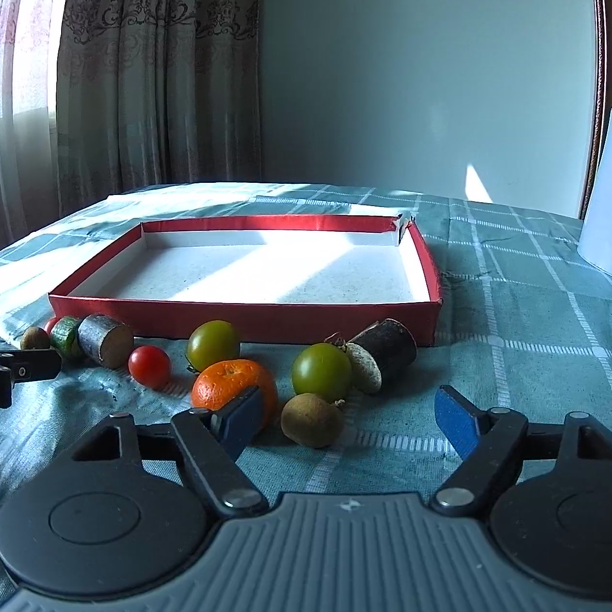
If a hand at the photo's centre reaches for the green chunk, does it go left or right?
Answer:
left
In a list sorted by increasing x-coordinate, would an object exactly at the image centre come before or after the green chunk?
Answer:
after
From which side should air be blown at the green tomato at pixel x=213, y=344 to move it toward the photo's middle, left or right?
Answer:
left
